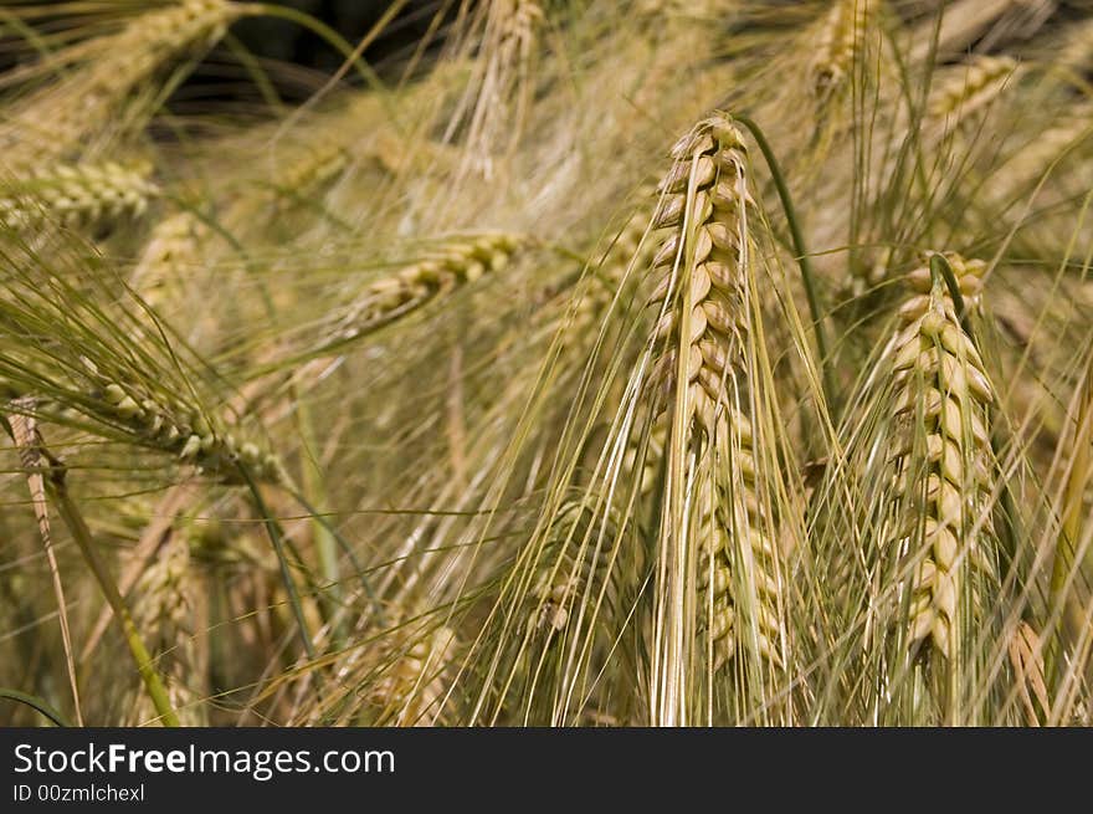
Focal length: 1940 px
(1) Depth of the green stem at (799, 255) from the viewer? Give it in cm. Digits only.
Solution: 48.7
